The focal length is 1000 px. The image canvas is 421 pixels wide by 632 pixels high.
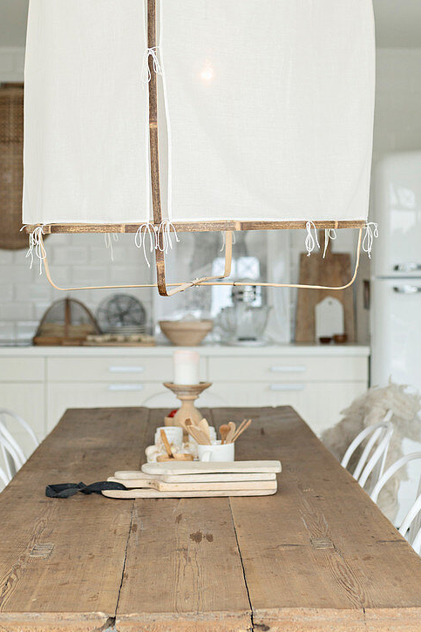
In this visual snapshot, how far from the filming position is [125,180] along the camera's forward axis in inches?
73.2

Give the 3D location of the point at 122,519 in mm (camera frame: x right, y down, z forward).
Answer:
(-187, 432, 2131)

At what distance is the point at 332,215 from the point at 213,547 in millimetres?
673

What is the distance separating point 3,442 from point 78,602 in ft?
5.33

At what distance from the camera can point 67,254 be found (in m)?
5.78

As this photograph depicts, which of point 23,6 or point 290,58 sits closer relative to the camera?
point 290,58

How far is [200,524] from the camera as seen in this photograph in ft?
6.83

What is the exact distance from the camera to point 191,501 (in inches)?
90.9

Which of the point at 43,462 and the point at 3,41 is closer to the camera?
the point at 43,462

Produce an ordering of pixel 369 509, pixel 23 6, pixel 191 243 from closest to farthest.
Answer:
pixel 369 509 < pixel 23 6 < pixel 191 243

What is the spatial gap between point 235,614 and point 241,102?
90cm

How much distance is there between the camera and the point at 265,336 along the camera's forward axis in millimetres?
5652

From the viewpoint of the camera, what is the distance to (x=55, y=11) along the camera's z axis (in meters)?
1.91

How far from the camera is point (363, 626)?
1.52 metres

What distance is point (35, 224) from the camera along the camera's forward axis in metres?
1.99

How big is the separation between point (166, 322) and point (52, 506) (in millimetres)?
2416

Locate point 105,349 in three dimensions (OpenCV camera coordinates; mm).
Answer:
(-549, 172, 5180)

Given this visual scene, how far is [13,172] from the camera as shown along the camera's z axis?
5.70 meters

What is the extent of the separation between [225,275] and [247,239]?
13.0ft

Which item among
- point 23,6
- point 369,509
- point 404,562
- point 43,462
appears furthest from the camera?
point 23,6

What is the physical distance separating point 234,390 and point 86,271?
3.95 ft

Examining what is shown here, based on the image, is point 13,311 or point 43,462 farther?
point 13,311

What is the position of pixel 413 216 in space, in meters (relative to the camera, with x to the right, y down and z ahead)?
(1.03, -0.51, 5.07)
